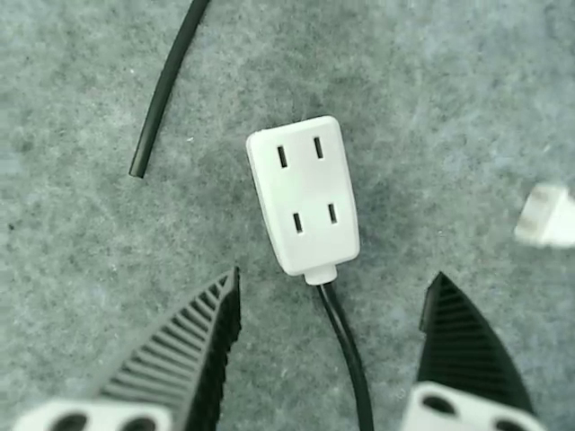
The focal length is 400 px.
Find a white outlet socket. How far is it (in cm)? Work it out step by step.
Position in the image: (306, 197)
Endpoints: (289, 124), (326, 282)
Size in the image = √((326 - 289)² + (282 - 124)²) = 162 px
Real size ≈ 5.6 cm
Distance from the camera = focal length · real size / size in the image = 400 · 5.6 / 162 = 13.8 cm
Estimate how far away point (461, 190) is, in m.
0.16
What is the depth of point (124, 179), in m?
0.14
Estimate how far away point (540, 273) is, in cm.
16.5
